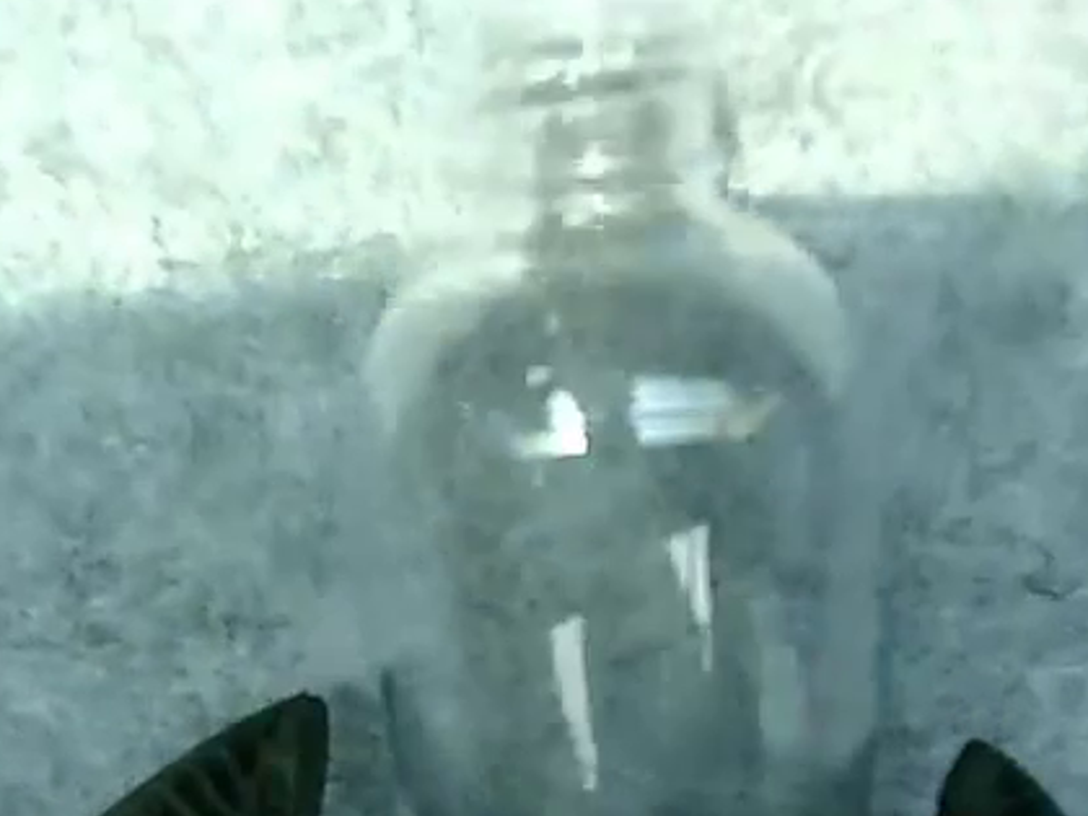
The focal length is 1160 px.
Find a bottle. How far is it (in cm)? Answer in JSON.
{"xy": [617, 379], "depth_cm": 10.5}
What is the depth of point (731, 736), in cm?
11.7
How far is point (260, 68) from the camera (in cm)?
10.2
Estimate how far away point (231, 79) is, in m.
0.103
